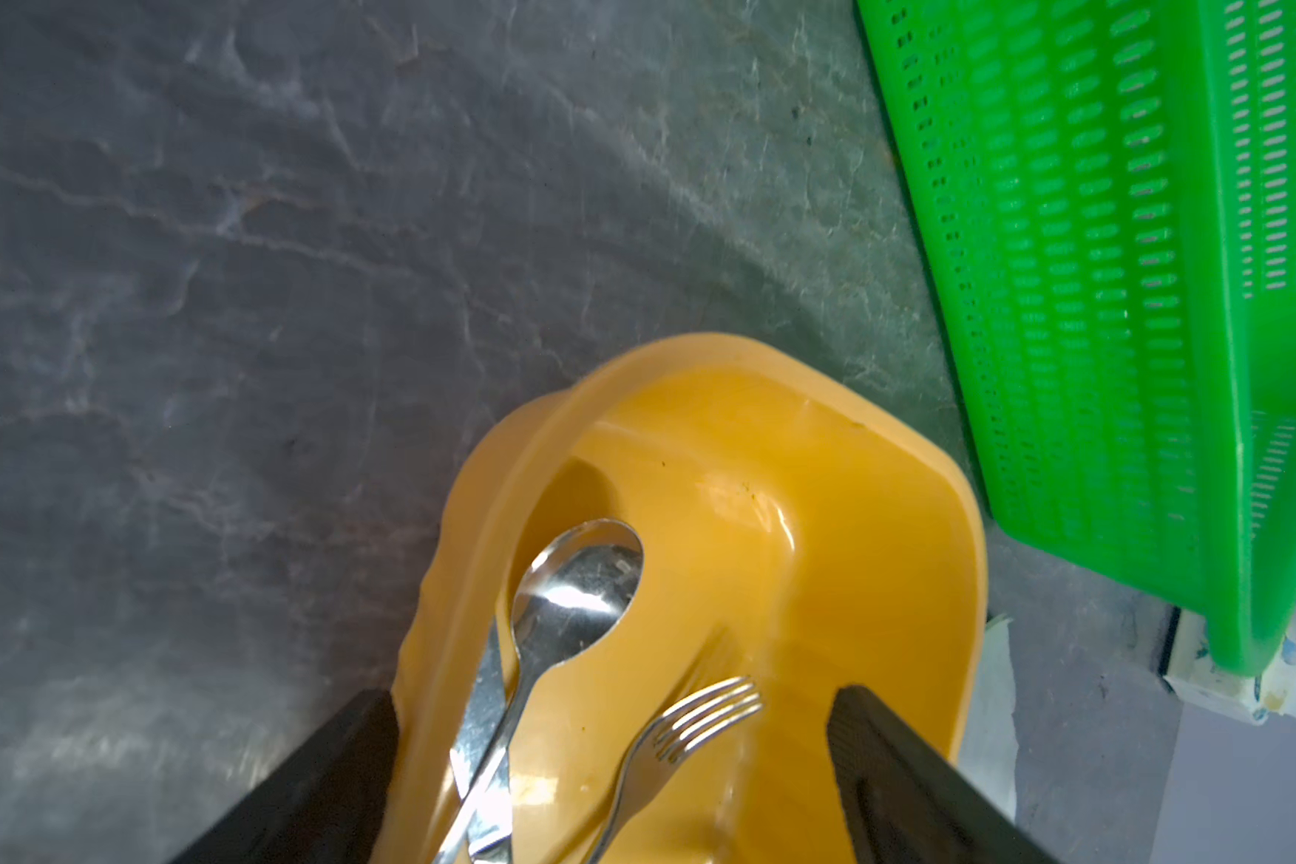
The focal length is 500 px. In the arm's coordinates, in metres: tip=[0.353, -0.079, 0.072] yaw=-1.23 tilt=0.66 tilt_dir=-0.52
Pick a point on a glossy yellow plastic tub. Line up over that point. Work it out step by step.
Glossy yellow plastic tub: pixel (803, 515)
Where the gripper would land: (504, 625)
Offset right in the picture ~ 0.113 m
Offset up in the picture ~ 0.018 m
Picture right, in the arm's axes = (cos(yaw), sin(yaw)) = (cos(-1.23), sin(-1.23)) = (0.334, -0.942)
Picture up, in the arm's axes = (-sin(yaw), cos(yaw)) = (0.942, 0.334)
Move = offset right * picture right + offset up * picture up = 0.113 * (0.334, -0.942) + 0.018 * (0.942, 0.334) = (0.055, -0.100) m
Goal = tip + move = (0.353, -0.079) + (0.055, -0.100) = (0.408, -0.179) m
Length of the move = sqrt(0.055**2 + (-0.100)**2) = 0.114 m
Already lined up (within 0.02 m)? 0.114 >= 0.02, so no
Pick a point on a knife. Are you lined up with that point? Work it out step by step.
Knife: pixel (488, 836)
Where the gripper would land: (504, 625)
Offset right in the picture ~ -0.004 m
Offset up in the picture ~ -0.059 m
Picture right, in the arm's axes = (cos(yaw), sin(yaw)) = (cos(-1.23), sin(-1.23)) = (0.334, -0.942)
Picture up, in the arm's axes = (-sin(yaw), cos(yaw)) = (0.942, 0.334)
Move = offset right * picture right + offset up * picture up = -0.004 * (0.334, -0.942) + (-0.059) * (0.942, 0.334) = (-0.057, -0.016) m
Goal = tip + move = (0.353, -0.079) + (-0.057, -0.016) = (0.296, -0.095) m
Length of the move = sqrt((-0.057)**2 + (-0.016)**2) = 0.059 m
Lined up (within 0.02 m)? 0.059 >= 0.02, so no
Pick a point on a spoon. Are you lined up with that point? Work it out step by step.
Spoon: pixel (577, 586)
Where the gripper would land: (504, 625)
Offset right in the picture ~ 0.020 m
Offset up in the picture ~ 0.008 m
Picture right, in the arm's axes = (cos(yaw), sin(yaw)) = (cos(-1.23), sin(-1.23)) = (0.334, -0.942)
Picture up, in the arm's axes = (-sin(yaw), cos(yaw)) = (0.942, 0.334)
Move = offset right * picture right + offset up * picture up = 0.020 * (0.334, -0.942) + 0.008 * (0.942, 0.334) = (0.014, -0.016) m
Goal = tip + move = (0.353, -0.079) + (0.014, -0.016) = (0.367, -0.095) m
Length of the move = sqrt(0.014**2 + (-0.016)**2) = 0.021 m
Lined up (within 0.02 m)? 0.021 >= 0.02, so no
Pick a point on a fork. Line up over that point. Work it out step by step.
Fork: pixel (724, 703)
Where the gripper would land: (504, 625)
Offset right in the picture ~ 0.084 m
Offset up in the picture ~ -0.047 m
Picture right, in the arm's axes = (cos(yaw), sin(yaw)) = (cos(-1.23), sin(-1.23)) = (0.334, -0.942)
Picture up, in the arm's axes = (-sin(yaw), cos(yaw)) = (0.942, 0.334)
Move = offset right * picture right + offset up * picture up = 0.084 * (0.334, -0.942) + (-0.047) * (0.942, 0.334) = (-0.016, -0.095) m
Goal = tip + move = (0.353, -0.079) + (-0.016, -0.095) = (0.337, -0.174) m
Length of the move = sqrt((-0.016)**2 + (-0.095)**2) = 0.096 m
Already lined up (within 0.02 m)? 0.096 >= 0.02, so no
